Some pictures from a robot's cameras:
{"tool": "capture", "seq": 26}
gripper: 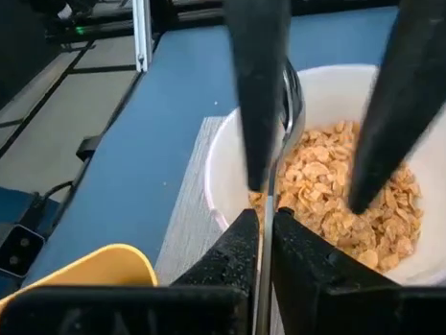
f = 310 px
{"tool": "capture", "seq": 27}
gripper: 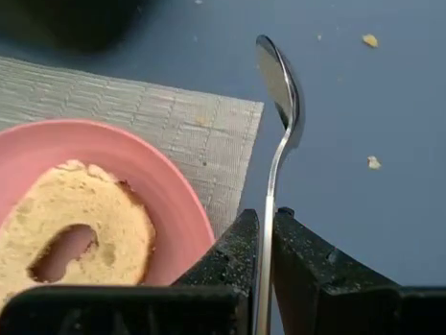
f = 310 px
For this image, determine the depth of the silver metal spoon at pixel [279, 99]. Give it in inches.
roughly 5.2 inches
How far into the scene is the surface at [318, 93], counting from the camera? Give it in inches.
roughly 8.3 inches
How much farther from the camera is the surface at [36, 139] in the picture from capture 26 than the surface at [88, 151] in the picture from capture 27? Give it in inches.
61.4 inches
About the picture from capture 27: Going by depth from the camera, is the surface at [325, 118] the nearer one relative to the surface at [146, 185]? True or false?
false
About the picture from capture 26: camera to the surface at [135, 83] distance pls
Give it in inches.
roughly 18.4 inches
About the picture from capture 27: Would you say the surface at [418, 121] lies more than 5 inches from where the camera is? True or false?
true
